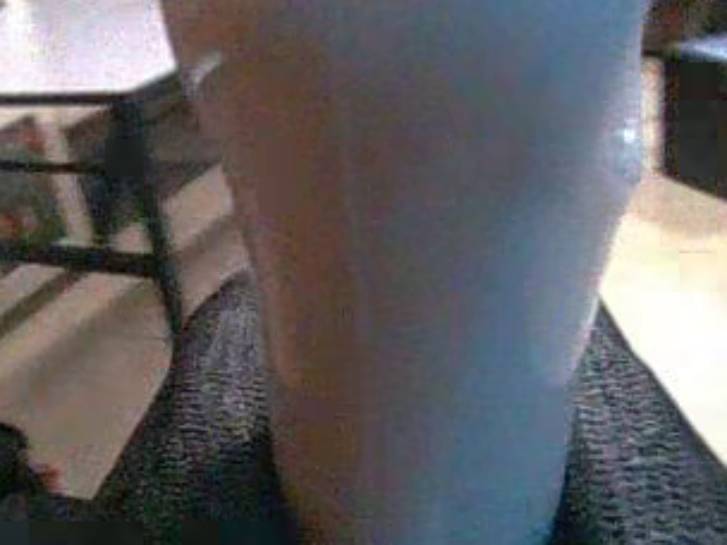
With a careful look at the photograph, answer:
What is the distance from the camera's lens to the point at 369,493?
0.198 feet

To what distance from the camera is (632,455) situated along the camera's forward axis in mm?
69

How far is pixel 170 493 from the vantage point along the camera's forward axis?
6.2 cm

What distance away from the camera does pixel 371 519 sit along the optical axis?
6.1 cm

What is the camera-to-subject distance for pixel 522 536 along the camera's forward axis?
0.063m

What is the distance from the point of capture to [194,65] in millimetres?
66

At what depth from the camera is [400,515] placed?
0.198 feet

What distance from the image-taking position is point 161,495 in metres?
0.062
